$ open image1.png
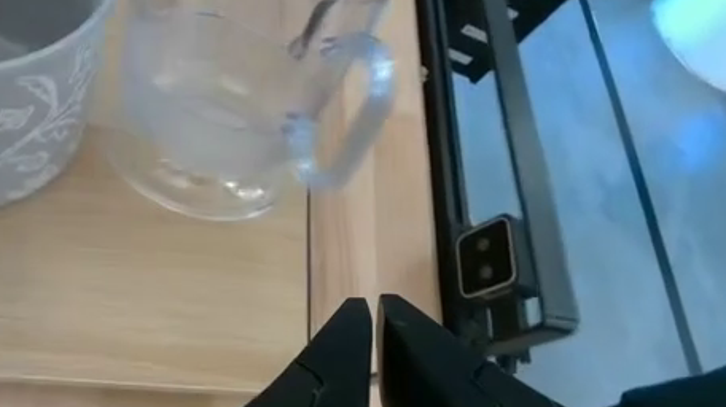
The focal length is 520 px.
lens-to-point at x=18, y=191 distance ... 17.7cm
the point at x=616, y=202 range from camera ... 207.3cm
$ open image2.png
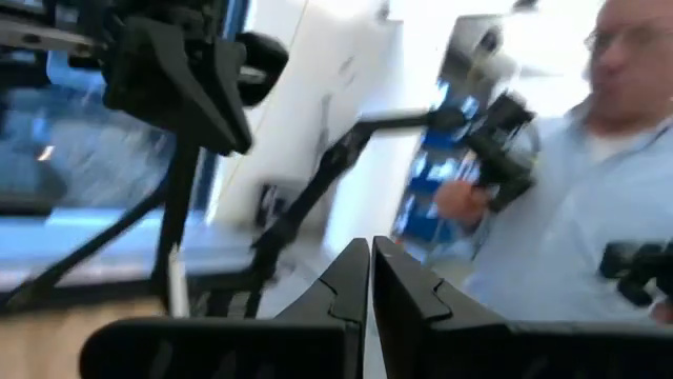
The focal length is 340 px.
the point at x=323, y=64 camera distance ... 264.2cm
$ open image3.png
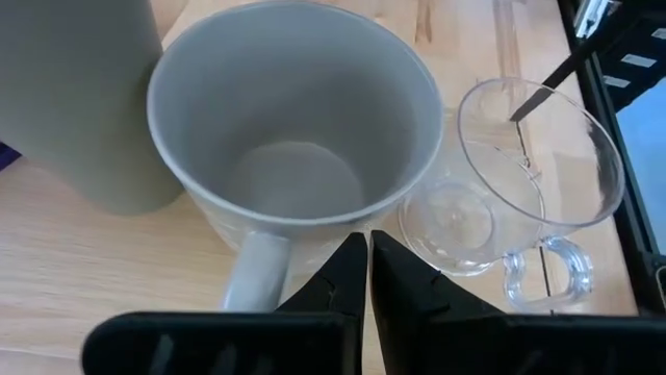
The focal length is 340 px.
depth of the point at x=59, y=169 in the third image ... 13.6cm
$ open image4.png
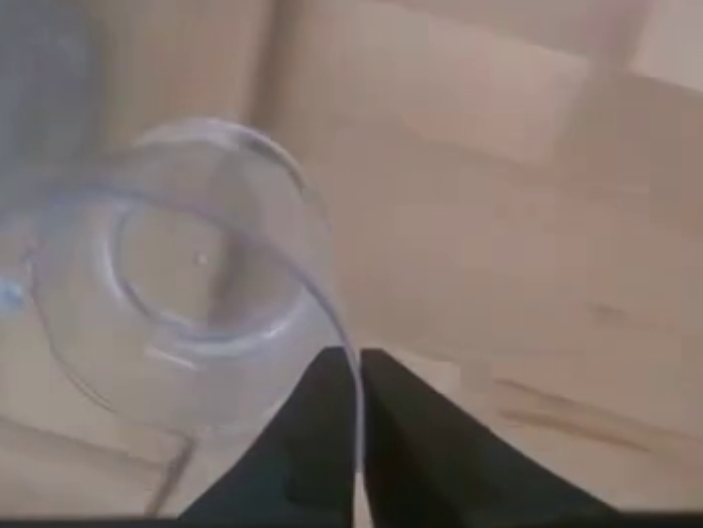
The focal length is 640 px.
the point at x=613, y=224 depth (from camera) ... 27.8cm
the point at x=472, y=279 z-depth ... 28.8cm
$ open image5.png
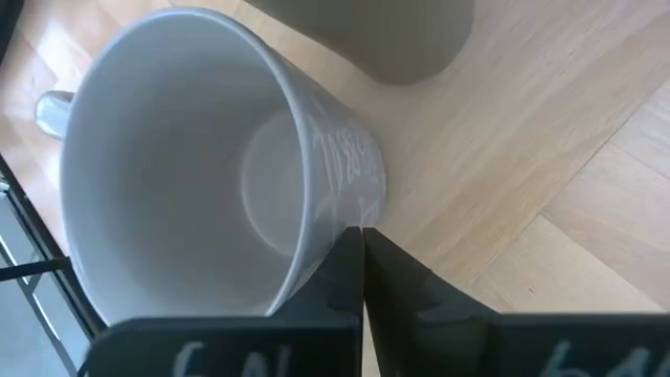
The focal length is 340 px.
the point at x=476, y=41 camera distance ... 14.9cm
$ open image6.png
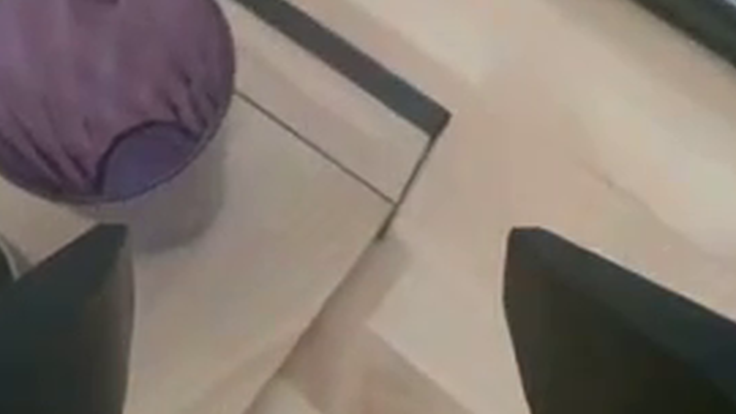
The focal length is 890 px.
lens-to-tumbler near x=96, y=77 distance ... 36.9cm
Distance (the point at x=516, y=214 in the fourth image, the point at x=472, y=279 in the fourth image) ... 3.3cm
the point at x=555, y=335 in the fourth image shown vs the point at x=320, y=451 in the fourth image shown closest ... The point at x=320, y=451 in the fourth image shown
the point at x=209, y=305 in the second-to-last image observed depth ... 13.9cm
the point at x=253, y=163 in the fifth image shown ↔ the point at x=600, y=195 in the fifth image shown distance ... 17.5cm
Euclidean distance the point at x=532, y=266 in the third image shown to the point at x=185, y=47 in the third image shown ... 22.0cm
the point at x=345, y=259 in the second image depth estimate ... 8.5cm
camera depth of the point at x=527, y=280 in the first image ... 29.5cm
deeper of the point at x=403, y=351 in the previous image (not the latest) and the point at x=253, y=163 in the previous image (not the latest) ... The point at x=253, y=163 in the previous image (not the latest)
